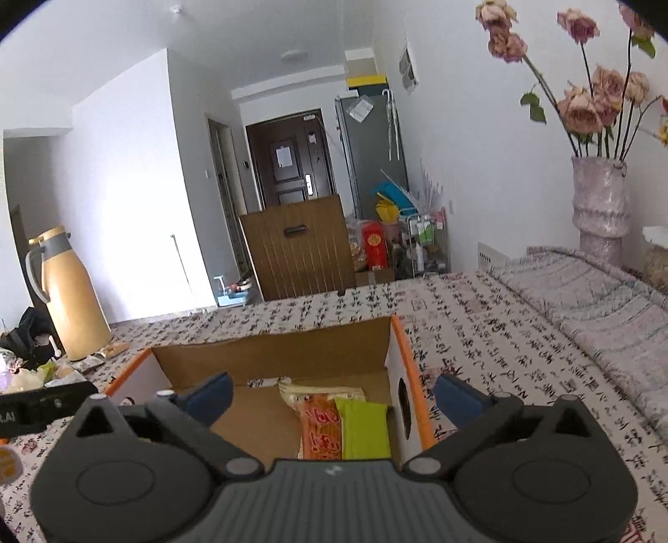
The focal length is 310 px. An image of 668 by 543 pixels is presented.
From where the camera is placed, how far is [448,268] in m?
1.989

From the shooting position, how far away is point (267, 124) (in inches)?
158.81

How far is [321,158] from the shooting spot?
426.5cm

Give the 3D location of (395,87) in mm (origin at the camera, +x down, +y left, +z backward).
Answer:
(-1870, -527, -2207)

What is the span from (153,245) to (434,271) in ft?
8.078

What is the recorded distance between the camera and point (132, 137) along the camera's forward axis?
7.028ft

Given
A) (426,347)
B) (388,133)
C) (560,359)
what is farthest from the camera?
(388,133)

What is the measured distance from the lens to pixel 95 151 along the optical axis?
2152 mm

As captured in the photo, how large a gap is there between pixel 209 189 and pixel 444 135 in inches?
94.26

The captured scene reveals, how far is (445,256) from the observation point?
77.15 inches

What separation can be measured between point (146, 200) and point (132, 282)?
86.3 centimetres

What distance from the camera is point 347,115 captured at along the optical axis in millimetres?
2537

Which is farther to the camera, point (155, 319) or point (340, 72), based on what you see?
point (340, 72)

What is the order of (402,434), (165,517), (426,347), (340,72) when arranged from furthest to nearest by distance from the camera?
1. (340,72)
2. (426,347)
3. (402,434)
4. (165,517)

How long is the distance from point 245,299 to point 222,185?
5.029 ft

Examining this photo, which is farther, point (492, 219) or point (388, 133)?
point (388, 133)

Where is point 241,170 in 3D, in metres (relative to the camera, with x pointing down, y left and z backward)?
(-1.795, 1.286, -3.836)

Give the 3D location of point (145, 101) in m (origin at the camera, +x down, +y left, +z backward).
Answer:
(-1.850, 1.759, -2.019)

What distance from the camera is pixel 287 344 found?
0.352m

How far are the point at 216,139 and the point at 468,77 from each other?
313.0cm

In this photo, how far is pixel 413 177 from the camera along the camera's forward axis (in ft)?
8.236

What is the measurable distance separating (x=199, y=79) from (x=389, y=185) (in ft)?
8.197
